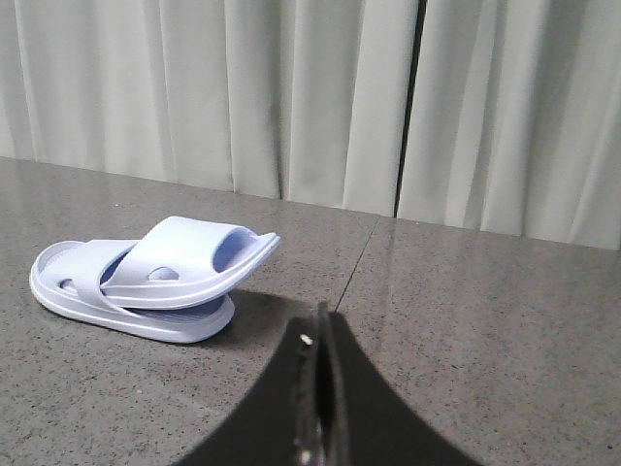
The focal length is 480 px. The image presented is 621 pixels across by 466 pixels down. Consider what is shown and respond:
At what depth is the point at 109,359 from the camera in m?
0.424

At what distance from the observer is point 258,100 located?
2.558 feet

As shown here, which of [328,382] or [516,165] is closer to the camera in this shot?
[328,382]

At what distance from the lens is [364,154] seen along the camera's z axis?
76.8cm

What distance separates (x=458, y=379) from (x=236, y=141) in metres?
0.542

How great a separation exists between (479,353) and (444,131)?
1.229 feet

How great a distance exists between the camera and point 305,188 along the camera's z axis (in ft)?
2.702

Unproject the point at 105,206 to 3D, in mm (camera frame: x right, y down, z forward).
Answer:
(-320, -25, 761)

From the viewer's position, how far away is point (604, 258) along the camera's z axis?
0.676 meters

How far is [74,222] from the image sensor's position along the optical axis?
0.699 meters

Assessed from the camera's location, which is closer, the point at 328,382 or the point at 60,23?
the point at 328,382

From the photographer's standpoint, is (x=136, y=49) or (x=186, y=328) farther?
(x=136, y=49)

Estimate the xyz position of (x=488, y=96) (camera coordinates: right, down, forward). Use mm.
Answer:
(258, -179, 686)

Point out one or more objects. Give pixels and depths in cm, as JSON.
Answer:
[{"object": "grey stone table", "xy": [466, 319], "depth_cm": 51.2}]

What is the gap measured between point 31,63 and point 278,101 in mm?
473

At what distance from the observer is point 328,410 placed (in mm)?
89

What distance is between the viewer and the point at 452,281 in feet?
1.935

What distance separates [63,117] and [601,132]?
90.5cm
